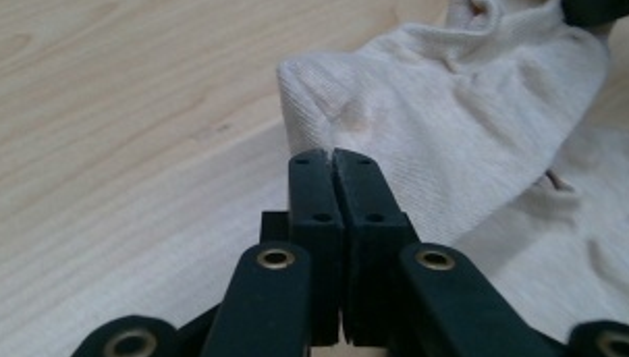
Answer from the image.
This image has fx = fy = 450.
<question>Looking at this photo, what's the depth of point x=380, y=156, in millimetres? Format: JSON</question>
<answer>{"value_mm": 136}</answer>
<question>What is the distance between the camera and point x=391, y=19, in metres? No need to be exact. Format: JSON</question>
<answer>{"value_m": 0.26}</answer>
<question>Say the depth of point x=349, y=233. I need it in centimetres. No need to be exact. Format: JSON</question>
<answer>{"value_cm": 8}</answer>
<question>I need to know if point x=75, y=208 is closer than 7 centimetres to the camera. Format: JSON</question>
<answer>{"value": false}</answer>
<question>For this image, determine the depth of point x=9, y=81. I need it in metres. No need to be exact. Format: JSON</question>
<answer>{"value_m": 0.20}</answer>
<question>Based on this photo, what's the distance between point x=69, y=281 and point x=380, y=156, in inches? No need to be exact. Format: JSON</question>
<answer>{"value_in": 5}</answer>
